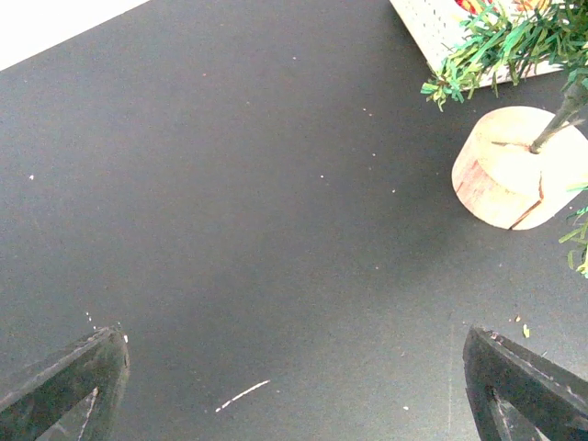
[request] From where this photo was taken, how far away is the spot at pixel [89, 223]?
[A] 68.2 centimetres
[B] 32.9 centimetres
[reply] [B] 32.9 centimetres
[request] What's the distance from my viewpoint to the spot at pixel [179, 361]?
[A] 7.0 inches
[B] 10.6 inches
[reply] [B] 10.6 inches
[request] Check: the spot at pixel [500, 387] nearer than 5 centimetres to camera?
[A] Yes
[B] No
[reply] [B] No
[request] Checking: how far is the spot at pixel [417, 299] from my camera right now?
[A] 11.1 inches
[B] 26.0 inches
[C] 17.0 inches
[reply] [A] 11.1 inches
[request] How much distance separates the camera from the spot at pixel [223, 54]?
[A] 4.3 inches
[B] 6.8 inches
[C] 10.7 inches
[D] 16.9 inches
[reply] [D] 16.9 inches
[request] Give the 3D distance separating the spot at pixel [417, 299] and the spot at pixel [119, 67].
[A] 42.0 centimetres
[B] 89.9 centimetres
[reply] [A] 42.0 centimetres
